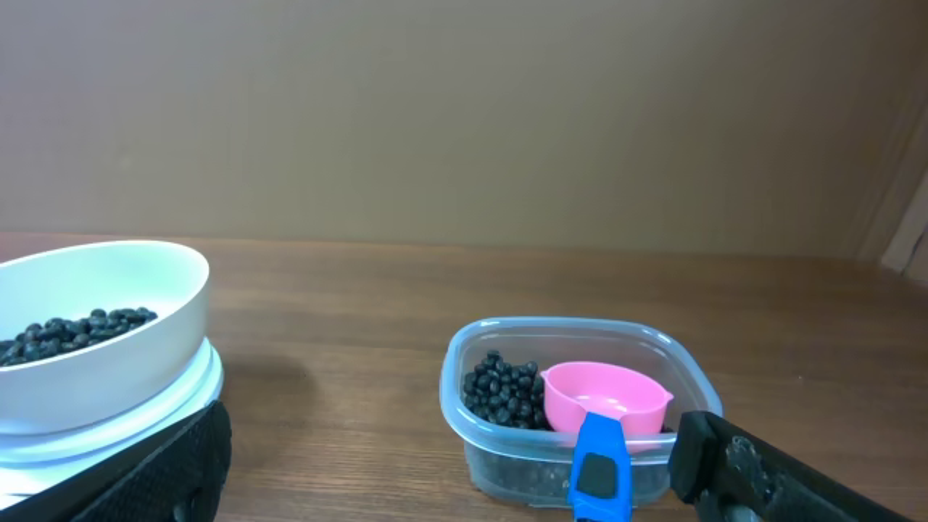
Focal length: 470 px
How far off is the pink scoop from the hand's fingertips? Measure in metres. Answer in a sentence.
The fingertips are 0.25 m from the pink scoop.
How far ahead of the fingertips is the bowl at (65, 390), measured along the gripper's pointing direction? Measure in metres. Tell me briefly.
Roughly 0.13 m ahead of the tips.
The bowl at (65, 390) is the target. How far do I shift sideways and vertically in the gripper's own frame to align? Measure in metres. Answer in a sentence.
Move the gripper 0.21 m left and 0.10 m down.
